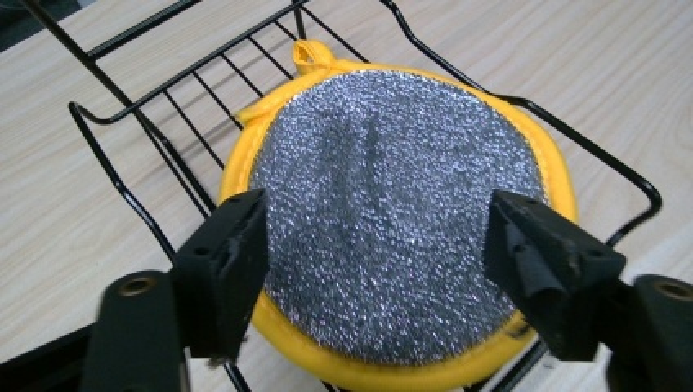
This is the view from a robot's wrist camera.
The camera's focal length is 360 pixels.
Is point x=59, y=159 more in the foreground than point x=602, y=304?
no
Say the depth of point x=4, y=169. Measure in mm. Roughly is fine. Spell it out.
two hundred eight millimetres
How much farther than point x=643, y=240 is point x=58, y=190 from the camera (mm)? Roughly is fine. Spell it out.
thirty-four millimetres
